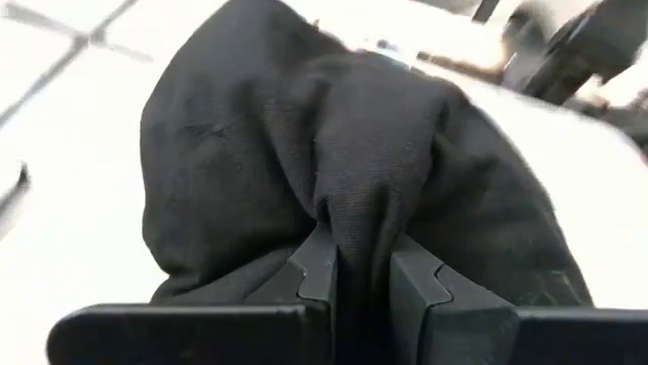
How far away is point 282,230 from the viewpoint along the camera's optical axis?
10.5 cm

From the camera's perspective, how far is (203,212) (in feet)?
0.370

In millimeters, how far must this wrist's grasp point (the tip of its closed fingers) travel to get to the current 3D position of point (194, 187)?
60

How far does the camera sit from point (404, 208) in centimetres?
8.5

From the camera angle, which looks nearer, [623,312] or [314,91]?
[623,312]

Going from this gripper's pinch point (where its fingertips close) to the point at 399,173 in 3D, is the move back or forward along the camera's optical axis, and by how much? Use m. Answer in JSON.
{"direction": "back", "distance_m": 0.024}

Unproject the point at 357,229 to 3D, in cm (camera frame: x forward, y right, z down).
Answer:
(8.0, 0.8, 1.1)

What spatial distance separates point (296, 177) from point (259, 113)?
2.9 centimetres

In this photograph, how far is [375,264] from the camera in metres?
0.081

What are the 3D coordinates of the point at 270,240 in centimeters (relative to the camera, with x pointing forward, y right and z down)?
(10.6, -1.8, 1.8)

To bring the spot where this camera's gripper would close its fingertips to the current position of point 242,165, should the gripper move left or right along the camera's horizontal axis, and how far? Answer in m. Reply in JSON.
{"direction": "left", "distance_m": 0.038}

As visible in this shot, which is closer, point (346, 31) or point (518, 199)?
point (518, 199)

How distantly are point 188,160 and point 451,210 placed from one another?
94 mm

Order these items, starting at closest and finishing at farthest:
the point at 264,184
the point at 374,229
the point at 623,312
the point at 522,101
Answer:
the point at 623,312
the point at 374,229
the point at 264,184
the point at 522,101

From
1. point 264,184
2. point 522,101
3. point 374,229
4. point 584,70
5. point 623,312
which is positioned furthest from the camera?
point 522,101

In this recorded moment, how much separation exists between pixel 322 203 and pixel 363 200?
1.2 cm

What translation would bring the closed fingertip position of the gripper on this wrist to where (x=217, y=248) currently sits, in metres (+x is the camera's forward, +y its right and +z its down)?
(0.000, -0.047, 0.002)

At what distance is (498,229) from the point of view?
11.1 centimetres

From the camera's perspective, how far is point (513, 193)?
0.367ft

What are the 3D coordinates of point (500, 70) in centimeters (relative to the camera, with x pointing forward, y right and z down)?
(56.0, 30.0, -19.8)

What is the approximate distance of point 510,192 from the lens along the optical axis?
0.112 m

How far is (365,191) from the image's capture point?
0.083 m

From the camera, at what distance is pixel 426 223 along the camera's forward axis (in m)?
0.110

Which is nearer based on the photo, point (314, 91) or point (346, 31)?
point (314, 91)

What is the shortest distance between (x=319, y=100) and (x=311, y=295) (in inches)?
2.63

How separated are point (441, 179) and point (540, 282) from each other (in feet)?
0.157

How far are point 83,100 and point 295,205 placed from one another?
0.455 m
